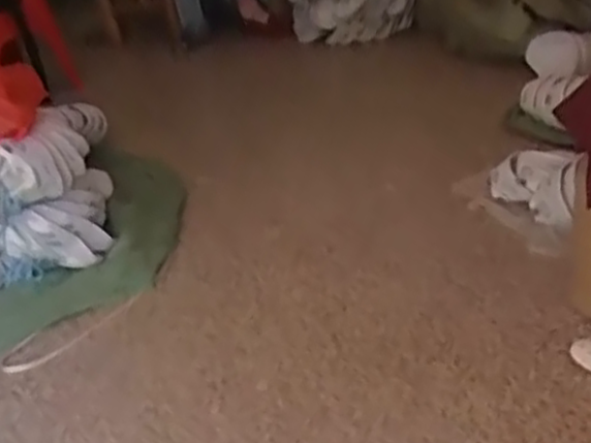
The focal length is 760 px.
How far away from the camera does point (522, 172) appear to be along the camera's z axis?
156.2 centimetres

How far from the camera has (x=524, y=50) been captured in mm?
2215

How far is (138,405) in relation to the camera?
50.21 inches

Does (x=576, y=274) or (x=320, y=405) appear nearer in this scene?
(x=320, y=405)

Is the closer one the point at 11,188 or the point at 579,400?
the point at 579,400

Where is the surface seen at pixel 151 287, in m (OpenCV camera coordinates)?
(-0.292, 0.138, 1.592)

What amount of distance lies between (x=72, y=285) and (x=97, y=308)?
0.10m

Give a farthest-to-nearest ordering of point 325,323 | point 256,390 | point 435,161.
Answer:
point 435,161 → point 325,323 → point 256,390

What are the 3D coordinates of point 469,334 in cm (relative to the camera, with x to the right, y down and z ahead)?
(30.6, 19.7, 129.6)

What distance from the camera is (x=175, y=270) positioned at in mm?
1626

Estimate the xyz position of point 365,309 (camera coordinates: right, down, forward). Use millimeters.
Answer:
(129, 163, 1388)

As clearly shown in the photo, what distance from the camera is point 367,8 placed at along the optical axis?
2794 millimetres

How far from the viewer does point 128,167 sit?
1938mm

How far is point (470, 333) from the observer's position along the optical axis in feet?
4.25

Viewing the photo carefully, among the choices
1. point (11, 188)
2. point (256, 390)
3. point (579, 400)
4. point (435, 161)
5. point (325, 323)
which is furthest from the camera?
point (435, 161)

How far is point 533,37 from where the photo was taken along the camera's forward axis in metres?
2.16

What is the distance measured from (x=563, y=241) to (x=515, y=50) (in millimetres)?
1006

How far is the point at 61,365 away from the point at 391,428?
2.063ft

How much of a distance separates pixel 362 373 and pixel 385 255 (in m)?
0.40

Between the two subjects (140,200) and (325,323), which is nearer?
(325,323)

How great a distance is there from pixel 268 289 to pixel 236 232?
25.6cm

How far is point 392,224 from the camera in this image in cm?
177.8

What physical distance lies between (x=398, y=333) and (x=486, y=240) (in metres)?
0.37
